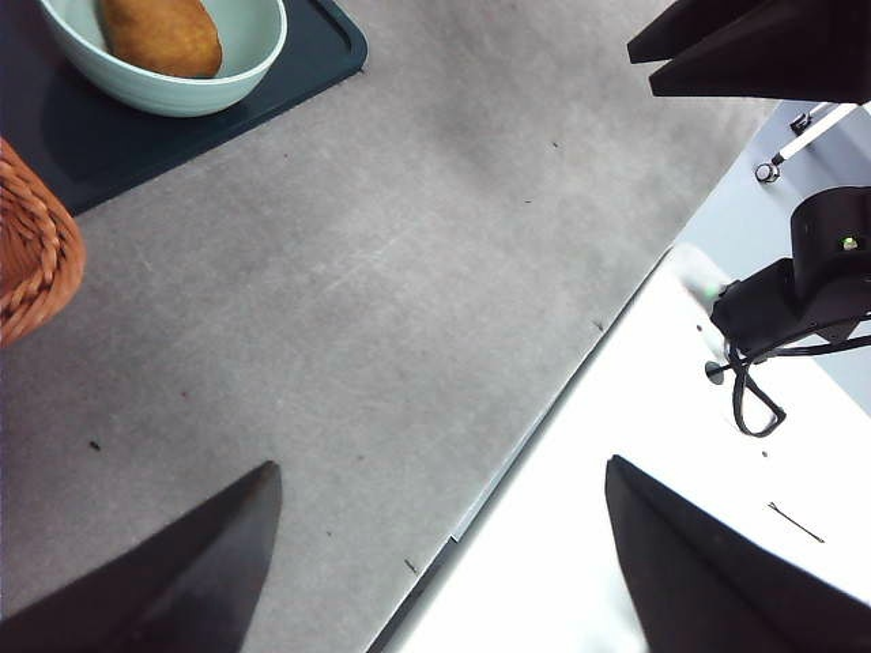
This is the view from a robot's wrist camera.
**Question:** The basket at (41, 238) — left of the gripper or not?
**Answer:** Yes

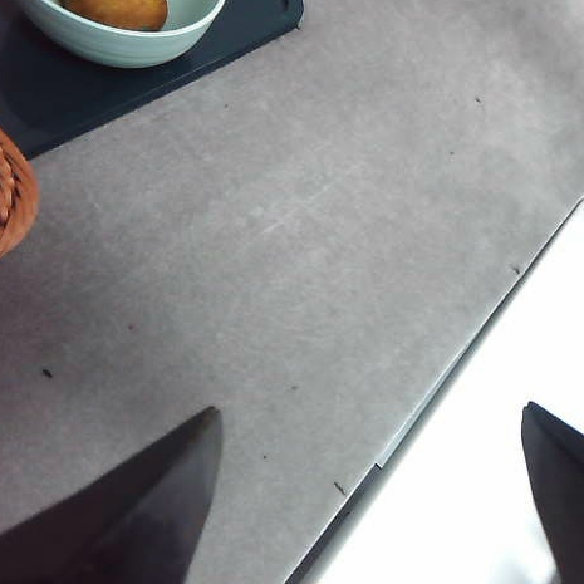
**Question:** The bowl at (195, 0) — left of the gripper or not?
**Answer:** Yes

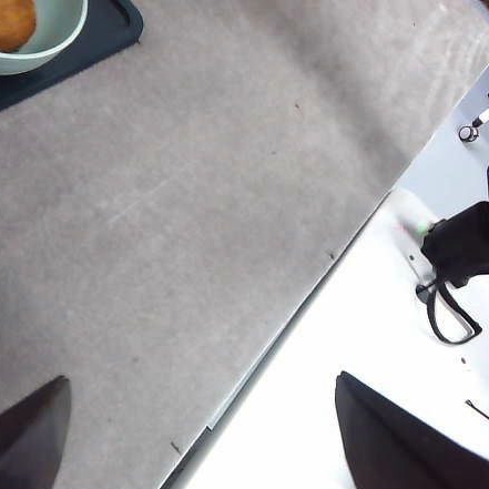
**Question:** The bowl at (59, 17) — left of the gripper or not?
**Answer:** Yes

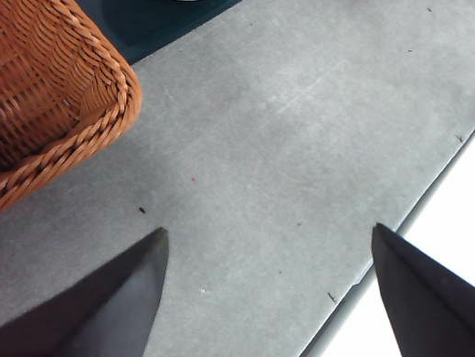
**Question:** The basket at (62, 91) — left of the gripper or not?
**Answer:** Yes

